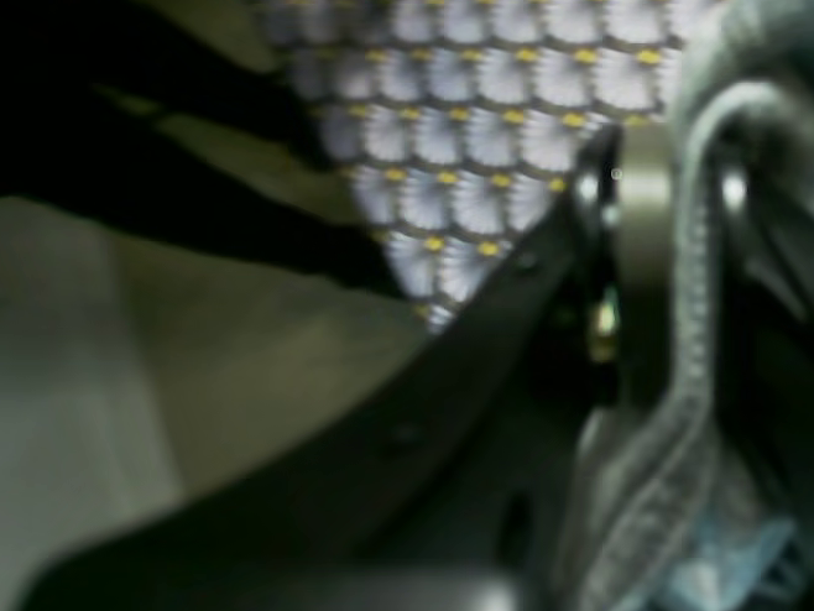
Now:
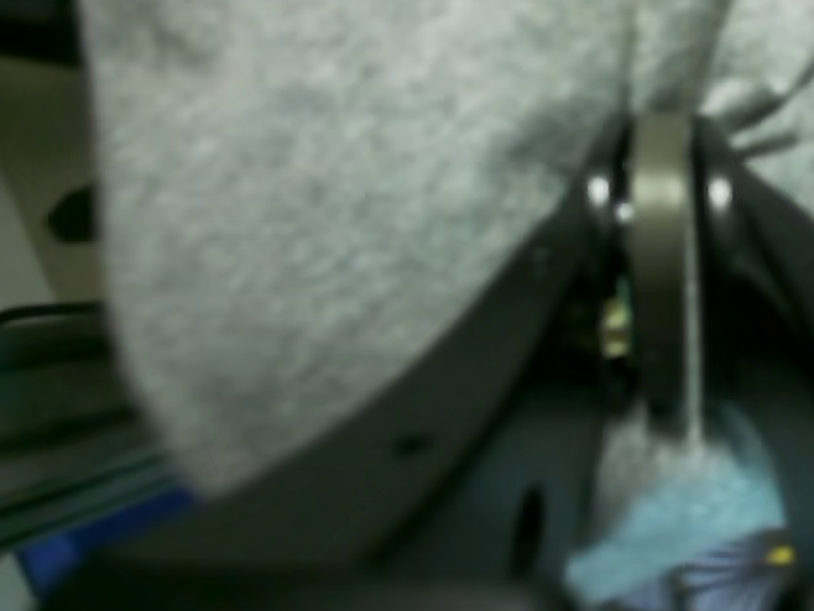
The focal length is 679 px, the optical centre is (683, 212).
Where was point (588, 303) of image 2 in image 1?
on the gripper
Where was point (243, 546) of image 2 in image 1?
on the gripper
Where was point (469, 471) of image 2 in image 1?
on the gripper
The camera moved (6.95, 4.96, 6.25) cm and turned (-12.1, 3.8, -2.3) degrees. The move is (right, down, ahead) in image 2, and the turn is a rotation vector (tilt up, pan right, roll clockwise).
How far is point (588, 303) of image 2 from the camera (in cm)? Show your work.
In image 1: it moves with the camera, so can't triangulate
Depth by eye ≈ 9.0 cm
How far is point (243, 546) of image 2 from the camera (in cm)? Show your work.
In image 1: it moves with the camera, so can't triangulate
Depth by eye ≈ 4.8 cm
